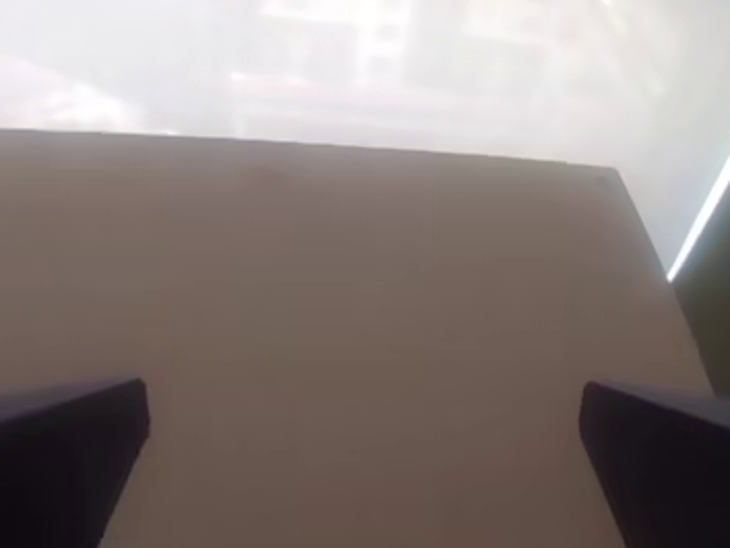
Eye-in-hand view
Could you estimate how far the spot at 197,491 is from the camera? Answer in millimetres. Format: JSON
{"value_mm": 365}

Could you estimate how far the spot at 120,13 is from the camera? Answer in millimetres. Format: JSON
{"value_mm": 707}

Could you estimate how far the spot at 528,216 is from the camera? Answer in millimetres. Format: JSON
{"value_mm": 549}

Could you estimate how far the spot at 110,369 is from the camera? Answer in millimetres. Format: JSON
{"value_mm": 408}

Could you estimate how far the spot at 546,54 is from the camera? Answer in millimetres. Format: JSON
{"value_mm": 746}

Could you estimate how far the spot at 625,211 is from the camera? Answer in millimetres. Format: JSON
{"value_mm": 571}

